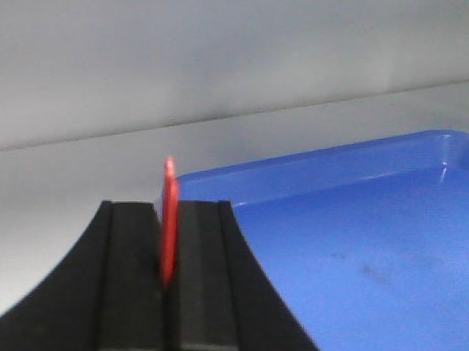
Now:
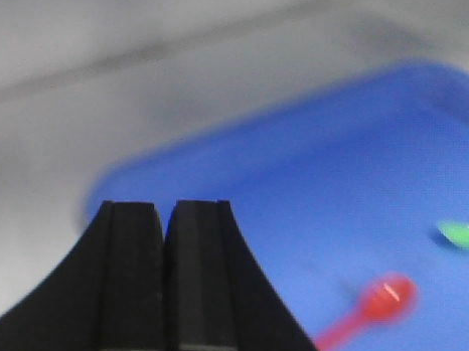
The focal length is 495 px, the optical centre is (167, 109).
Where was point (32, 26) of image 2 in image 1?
[128, 80]
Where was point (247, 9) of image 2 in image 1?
[300, 88]
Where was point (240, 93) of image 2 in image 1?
[291, 145]
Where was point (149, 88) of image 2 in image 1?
[215, 137]
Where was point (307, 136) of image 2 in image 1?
[347, 175]
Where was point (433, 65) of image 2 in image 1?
[457, 131]
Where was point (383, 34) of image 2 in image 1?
[419, 116]
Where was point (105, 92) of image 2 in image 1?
[178, 137]
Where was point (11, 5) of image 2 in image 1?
[116, 62]
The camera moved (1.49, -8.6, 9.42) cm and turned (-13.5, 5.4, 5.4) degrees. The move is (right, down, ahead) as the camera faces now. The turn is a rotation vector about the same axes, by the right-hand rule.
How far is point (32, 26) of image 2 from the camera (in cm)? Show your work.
Same point in image 1: (128, 80)
Lens distortion: small
Without the rotation = (128, 80) rotated by (13.5, -5.4, -5.4) degrees = (69, -36)
Shift in y = -36 − 26 = -62 px
Pixels from centre = -36 − 109 = -145 px
Depth = (focal length × move down − pixels from centre × move ahead) ÷ shift = (495 × (-8.6) − (-145) × 9.42) ÷ (-62) = (-4257 − (-1365.9)) ÷ (-62) = -2891.1 ÷ (-62) = 46.6 cm
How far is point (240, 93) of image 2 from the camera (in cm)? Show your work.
Same point in image 1: (291, 145)
Lens distortion: small
Without the rotation = (291, 145) rotated by (13.5, -5.4, -5.4) degrees = (241, 18)
Shift in y = 18 − 93 = -75 px
Pixels from centre = 18 − 109 = -91 px
Depth = (focal length × move down − pixels from centre × move ahead) ÷ shift = (495 × (-8.6) − (-91) × 9.42) ÷ (-75) = (-4257 − (-857.22)) ÷ (-75) = -3399.78 ÷ (-75) = 45.3 cm
